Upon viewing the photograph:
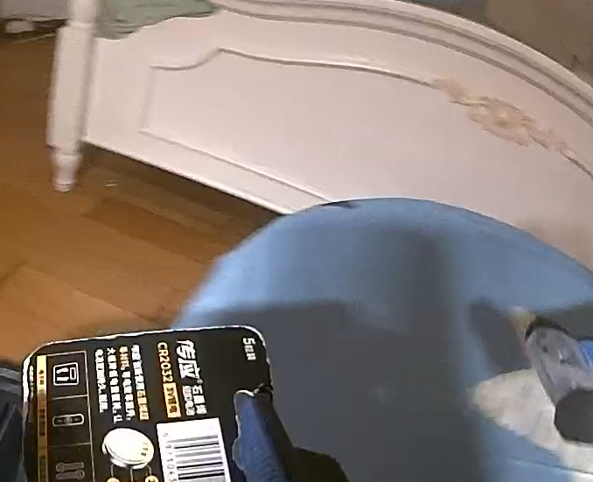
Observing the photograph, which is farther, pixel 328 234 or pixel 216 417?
pixel 328 234

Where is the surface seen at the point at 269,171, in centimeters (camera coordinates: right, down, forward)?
(-5.7, -15.5, 121.5)

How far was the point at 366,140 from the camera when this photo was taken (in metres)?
1.14

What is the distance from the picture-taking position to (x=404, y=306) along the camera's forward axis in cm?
33.1

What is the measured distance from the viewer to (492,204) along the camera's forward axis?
1155 millimetres

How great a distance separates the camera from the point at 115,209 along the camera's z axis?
4.241 feet

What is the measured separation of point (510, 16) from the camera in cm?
273.1

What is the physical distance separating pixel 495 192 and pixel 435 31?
365mm

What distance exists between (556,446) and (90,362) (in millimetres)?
284

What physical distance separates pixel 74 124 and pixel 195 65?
339 millimetres

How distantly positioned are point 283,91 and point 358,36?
0.661ft

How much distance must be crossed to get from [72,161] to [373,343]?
116.5 cm

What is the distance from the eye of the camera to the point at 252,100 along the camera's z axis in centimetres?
113.6

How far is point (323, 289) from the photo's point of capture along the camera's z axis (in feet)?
1.02

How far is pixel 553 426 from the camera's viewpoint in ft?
0.97

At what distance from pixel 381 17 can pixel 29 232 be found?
0.89m

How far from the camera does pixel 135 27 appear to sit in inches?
42.83

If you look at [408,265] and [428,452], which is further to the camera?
[408,265]

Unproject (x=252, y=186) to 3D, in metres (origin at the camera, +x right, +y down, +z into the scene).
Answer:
(-0.100, -0.124, 1.242)

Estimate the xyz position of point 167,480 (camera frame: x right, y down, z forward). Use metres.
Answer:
(-0.025, 0.050, 0.101)

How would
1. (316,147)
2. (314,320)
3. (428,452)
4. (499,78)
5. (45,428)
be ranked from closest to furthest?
(45,428) < (428,452) < (314,320) < (499,78) < (316,147)

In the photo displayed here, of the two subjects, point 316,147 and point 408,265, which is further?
point 316,147

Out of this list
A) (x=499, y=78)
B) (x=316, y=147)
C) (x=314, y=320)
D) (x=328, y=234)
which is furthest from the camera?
(x=316, y=147)
